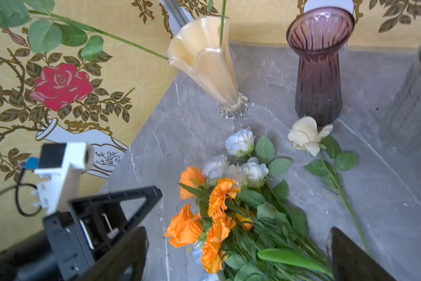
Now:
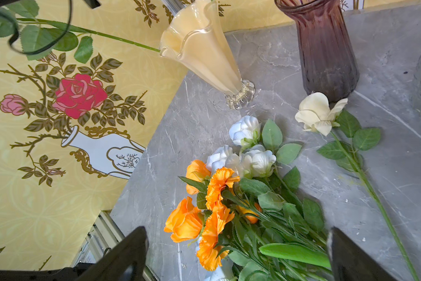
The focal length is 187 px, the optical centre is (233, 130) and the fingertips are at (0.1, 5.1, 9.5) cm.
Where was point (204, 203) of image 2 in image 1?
[205, 210]
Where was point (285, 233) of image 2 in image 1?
[278, 240]
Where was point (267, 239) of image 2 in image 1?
[260, 244]
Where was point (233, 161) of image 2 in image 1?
[233, 172]
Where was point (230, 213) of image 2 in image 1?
[231, 221]
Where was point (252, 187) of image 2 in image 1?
[250, 197]
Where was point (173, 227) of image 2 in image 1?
[176, 233]
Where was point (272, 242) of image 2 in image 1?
[266, 247]
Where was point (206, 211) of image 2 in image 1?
[205, 218]
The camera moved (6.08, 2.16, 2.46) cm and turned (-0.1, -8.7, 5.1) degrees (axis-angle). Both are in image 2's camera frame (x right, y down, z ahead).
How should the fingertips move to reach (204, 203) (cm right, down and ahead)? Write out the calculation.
Same point in image 1: (205, 210)
Lens distortion: small
Without the rotation = (205, 210) rotated by (0.1, 8.7, -5.1) degrees = (241, 210)
Parallax in x = 241 - 204 = 37 px
Pixels from centre = 241 - 233 = 8 px
Depth = (focal length · move right - pixels from centre · move ahead) / parallax = (187 · 6.08 - 8 · 2.46) / 37 = (1136.96 - 19.68) / 37 = 1117.28 / 37 = 30.2 cm
Right of the camera ≈ -4.7 cm
Down from the camera ≈ 11.0 cm
Offset = (right, down, depth) - fingertips = (-4.7, 11.0, 30.2) - (0.1, 5.1, 9.5) = (-4.8, 5.9, 20.7) cm
Would the fingertips close on that exact spot? no
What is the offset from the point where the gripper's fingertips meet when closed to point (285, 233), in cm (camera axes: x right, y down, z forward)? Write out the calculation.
Same point in image 1: (278, 240)
Lens distortion: small
Without the rotation = (278, 240) rotated by (0.1, 8.7, -5.1) degrees = (320, 240)
Parallax in x = 320 - 285 = 35 px
Pixels from centre = 320 - 233 = 87 px
Depth = (focal length · move right - pixels from centre · move ahead) / parallax = (187 · 6.08 - 87 · 2.46) / 35 = (1136.96 - 214.02) / 35 = 922.94 / 35 = 26.4 cm
Right of the camera ≈ 7.4 cm
Down from the camera ≈ 13.6 cm
Offset = (right, down, depth) - fingertips = (7.4, 13.6, 26.4) - (0.1, 5.1, 9.5) = (7.3, 8.5, 16.9) cm
Would the fingertips close on that exact spot? no
